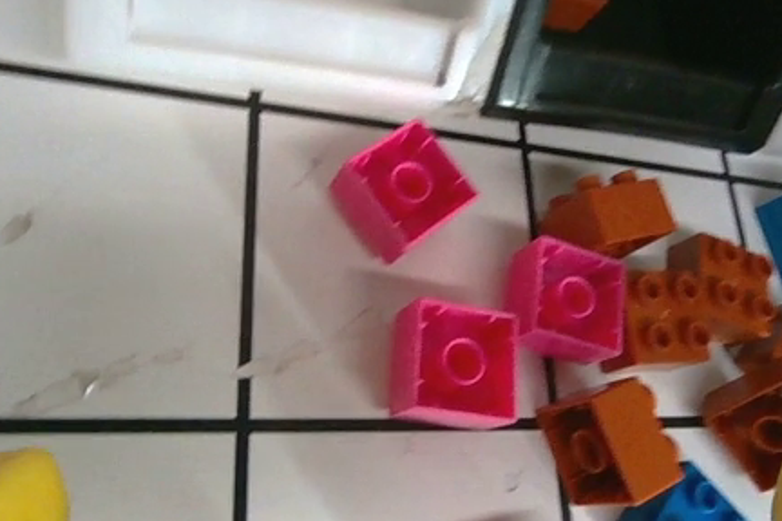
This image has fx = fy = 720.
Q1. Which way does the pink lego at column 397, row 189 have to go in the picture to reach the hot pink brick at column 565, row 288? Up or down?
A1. down

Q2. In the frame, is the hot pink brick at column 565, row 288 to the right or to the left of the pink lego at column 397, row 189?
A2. right

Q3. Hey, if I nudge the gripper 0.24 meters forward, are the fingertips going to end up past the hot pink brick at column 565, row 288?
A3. yes

